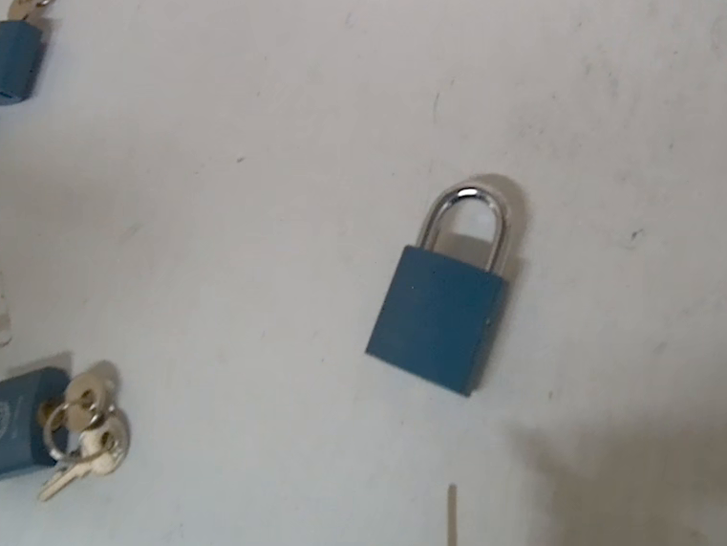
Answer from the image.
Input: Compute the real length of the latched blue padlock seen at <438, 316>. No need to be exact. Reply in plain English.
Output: The true length of the latched blue padlock seen at <438, 316>, not its pixel size, is 0.04 metres.
